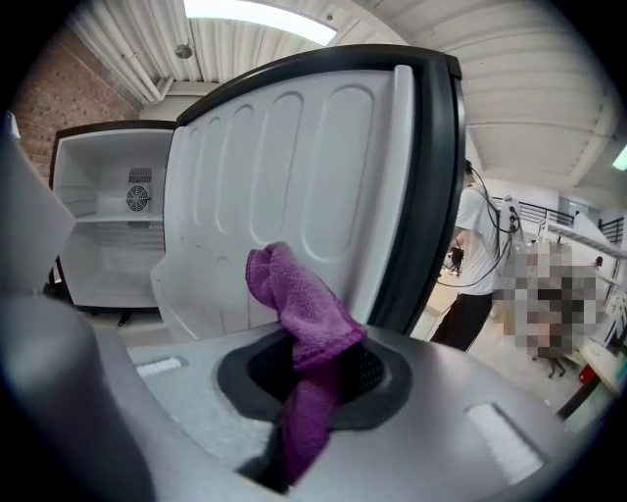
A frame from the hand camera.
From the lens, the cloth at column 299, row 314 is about 8.6 cm away.
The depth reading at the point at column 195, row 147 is 15.0 cm.
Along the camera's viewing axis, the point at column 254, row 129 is 11.3 cm out.
